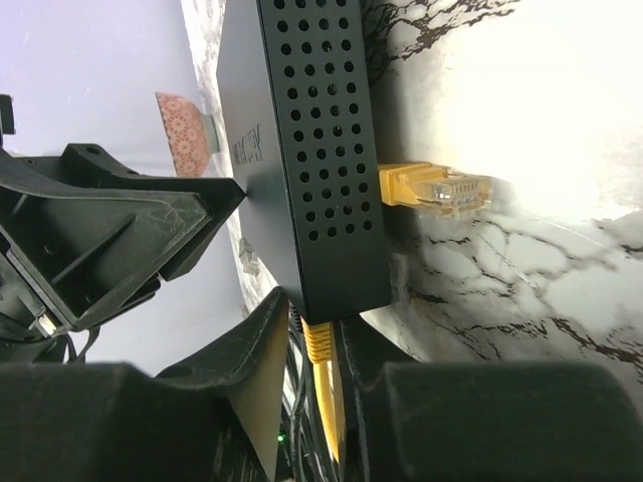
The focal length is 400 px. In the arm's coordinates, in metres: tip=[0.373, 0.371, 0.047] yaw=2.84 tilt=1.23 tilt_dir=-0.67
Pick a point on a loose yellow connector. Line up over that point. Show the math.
Loose yellow connector: at (434, 190)
Going straight down, the gripper lands at: (370, 280)
Error right in the picture ~ 0.049 m
Error up in the picture ~ 0.059 m
Picture right, in the arm's axes = (cos(yaw), sin(yaw)) = (cos(2.84), sin(2.84)) = (-0.955, 0.297)
Picture up, in the arm's axes = (-sin(yaw), cos(yaw)) = (-0.297, -0.955)
Move = error right * picture right + error up * picture up = 0.049 * (-0.955, 0.297) + 0.059 * (-0.297, -0.955) = (-0.064, -0.042) m
Goal = tip + move = (0.373, 0.371) + (-0.064, -0.042) = (0.309, 0.329) m
Distance to move = sqrt((-0.064)**2 + (-0.042)**2) = 0.077 m
Lined up to begin with (within 0.02 m)? 0.077 >= 0.02, so no
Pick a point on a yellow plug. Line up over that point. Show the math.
Yellow plug: at (318, 342)
Going straight down, the gripper lands at: (370, 280)
Error right in the picture ~ 0.016 m (measured parallel to the ground, though from here the point appears left of the landing spot)
Error up in the picture ~ -0.009 m
Picture right, in the arm's axes = (cos(yaw), sin(yaw)) = (cos(2.84), sin(2.84)) = (-0.955, 0.297)
Picture up, in the arm's axes = (-sin(yaw), cos(yaw)) = (-0.297, -0.955)
Move = error right * picture right + error up * picture up = 0.016 * (-0.955, 0.297) + (-0.009) * (-0.297, -0.955) = (-0.013, 0.013) m
Goal = tip + move = (0.373, 0.371) + (-0.013, 0.013) = (0.360, 0.384) m
Distance to move = sqrt((-0.013)**2 + 0.013**2) = 0.018 m
Lined up to begin with (within 0.02 m)? 0.018 < 0.02, so yes
